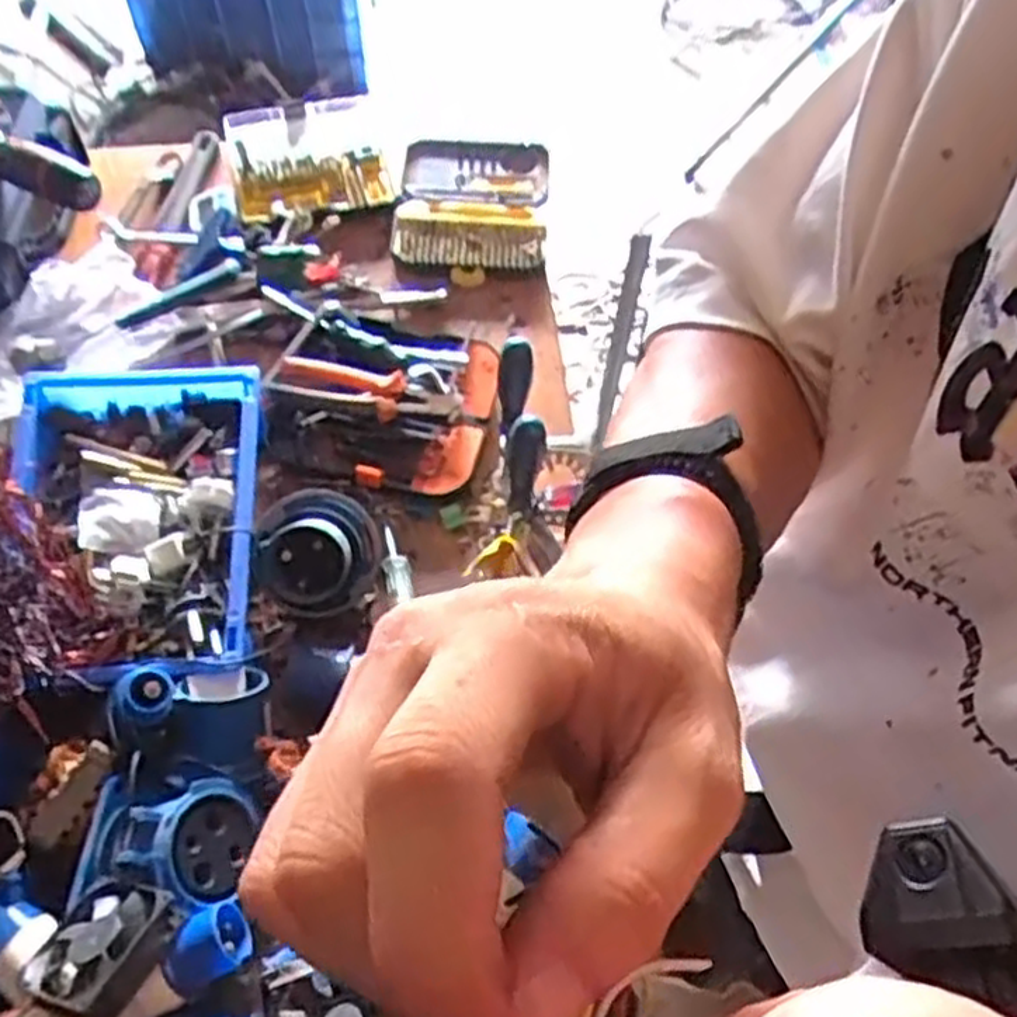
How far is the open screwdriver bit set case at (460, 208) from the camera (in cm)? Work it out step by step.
Opposite edges: (392, 224), (544, 224)
True span ≈ 19.3 cm
Span in the image = 544 - 392 = 152 px
Focal length ≈ 920 px
Distance = focal length * true span / span in the image = 920 * 19.3 / 152 = 116.8 cm
